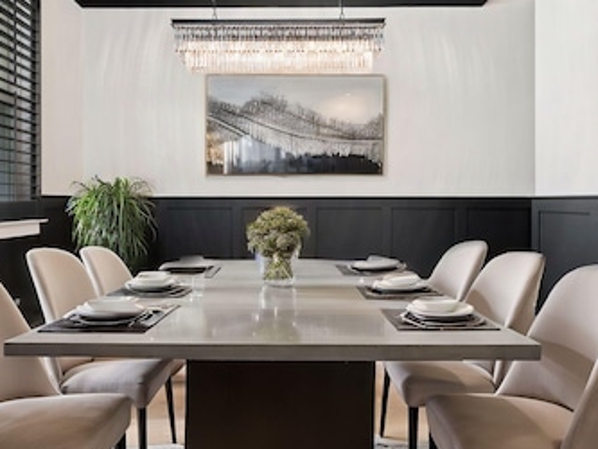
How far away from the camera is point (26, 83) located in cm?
507

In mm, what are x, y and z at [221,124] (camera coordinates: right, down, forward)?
(-687, -886, 6399)

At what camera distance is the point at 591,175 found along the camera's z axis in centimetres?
445

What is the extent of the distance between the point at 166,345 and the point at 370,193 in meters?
4.95

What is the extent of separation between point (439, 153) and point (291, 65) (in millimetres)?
2679

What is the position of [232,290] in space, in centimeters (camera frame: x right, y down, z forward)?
(-24, 24, 265)

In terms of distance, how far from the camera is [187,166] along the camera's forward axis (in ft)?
21.2

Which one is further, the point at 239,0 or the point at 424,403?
the point at 239,0

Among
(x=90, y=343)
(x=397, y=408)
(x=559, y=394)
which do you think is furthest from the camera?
(x=397, y=408)

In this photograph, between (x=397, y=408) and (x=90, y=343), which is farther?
(x=397, y=408)

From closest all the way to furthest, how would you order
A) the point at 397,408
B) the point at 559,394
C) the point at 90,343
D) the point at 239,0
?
the point at 90,343 → the point at 559,394 → the point at 397,408 → the point at 239,0

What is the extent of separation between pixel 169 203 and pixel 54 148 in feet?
3.75

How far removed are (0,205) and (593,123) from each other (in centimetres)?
372

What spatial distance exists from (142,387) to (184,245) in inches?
158

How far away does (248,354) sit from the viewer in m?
1.66

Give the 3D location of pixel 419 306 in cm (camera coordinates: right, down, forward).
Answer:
(33, 22, 200)

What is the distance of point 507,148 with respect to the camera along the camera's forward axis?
6.51m

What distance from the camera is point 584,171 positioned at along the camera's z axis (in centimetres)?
455

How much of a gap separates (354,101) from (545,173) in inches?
75.1

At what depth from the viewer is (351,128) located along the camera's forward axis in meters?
6.41

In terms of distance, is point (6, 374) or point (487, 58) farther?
point (487, 58)

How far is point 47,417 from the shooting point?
6.34 feet

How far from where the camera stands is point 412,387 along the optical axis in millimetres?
2575
